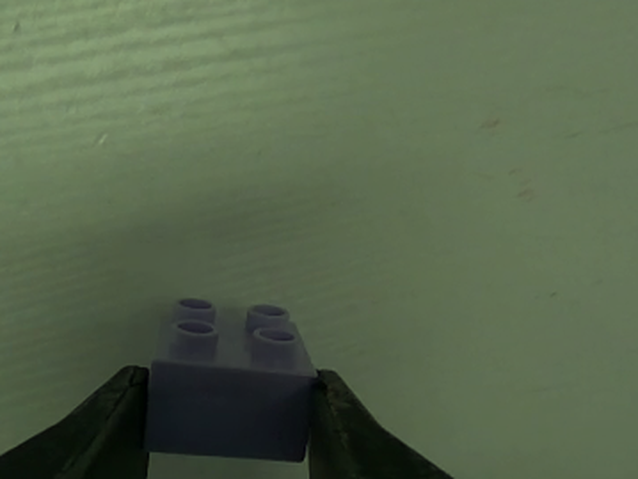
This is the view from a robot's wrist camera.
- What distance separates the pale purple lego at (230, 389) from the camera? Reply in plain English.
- About 13.4 centimetres.
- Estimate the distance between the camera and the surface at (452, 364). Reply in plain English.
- 20.1 centimetres or so.
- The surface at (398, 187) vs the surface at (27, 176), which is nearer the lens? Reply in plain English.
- The surface at (27, 176), it seems.
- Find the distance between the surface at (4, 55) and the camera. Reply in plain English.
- It's roughly 16.1 centimetres from the lens.
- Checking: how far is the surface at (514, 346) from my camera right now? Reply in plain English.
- 20.6 centimetres or so.
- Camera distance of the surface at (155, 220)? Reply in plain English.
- It's about 17.4 centimetres away.
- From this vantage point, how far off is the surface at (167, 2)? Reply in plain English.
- Close to 16.9 centimetres.
